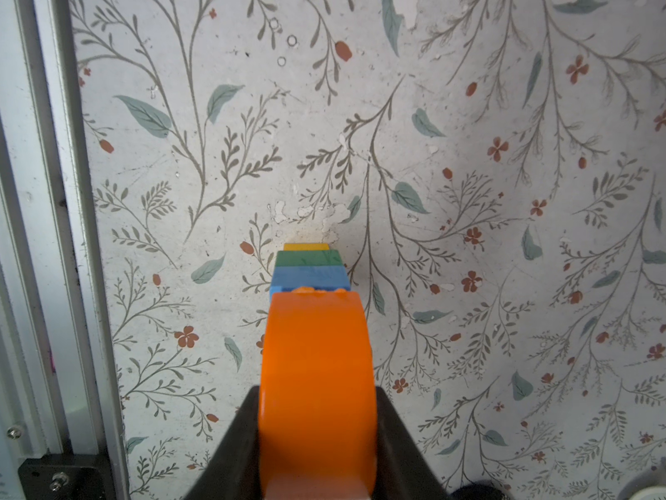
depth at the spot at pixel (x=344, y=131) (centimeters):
18
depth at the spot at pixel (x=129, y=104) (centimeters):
16
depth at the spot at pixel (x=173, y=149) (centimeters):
17
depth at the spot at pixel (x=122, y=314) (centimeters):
20
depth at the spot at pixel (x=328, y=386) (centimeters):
8
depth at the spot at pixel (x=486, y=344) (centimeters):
25
